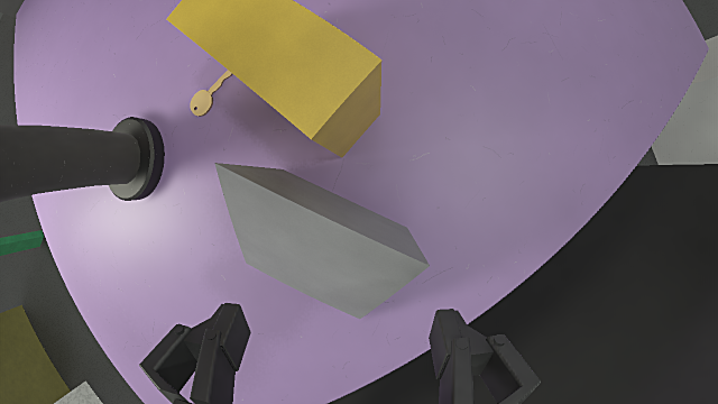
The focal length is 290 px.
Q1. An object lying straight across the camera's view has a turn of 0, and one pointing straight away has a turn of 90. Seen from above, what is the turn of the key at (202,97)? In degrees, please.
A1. 51

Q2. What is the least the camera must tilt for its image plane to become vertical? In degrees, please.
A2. 84

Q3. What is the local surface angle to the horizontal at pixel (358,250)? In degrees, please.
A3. 50

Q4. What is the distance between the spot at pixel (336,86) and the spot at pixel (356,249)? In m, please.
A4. 0.080

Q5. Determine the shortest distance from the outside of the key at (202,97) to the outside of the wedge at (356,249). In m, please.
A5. 0.098

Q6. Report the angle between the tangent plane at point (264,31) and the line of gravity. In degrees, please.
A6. 90

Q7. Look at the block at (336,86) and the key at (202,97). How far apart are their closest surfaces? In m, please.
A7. 0.008

